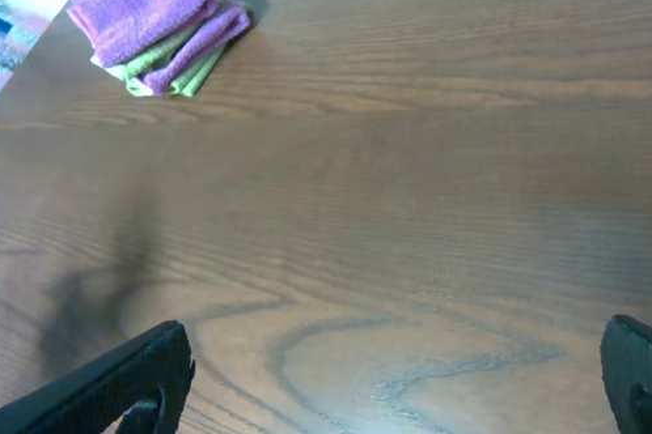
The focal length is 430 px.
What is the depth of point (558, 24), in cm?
35.1
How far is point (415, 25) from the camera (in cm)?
41.7
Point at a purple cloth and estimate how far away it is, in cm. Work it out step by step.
Pixel: (224, 26)
Edges: (153, 89), (242, 8)
Span in the image = sqrt((242 - 153)^2 + (89 - 8)^2) = 120 px
Actual span ≈ 14.2 cm
Depth = focal length * actual span / span in the image = 430 * 14.2 / 120 = 50.9 cm
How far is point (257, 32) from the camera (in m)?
0.53
